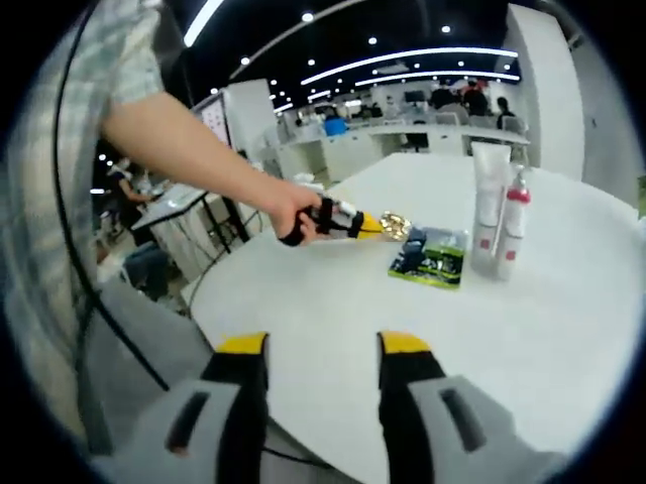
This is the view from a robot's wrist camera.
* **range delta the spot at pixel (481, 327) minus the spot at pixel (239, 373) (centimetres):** 12
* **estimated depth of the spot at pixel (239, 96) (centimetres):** 354
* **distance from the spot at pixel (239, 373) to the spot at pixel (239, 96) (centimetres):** 503
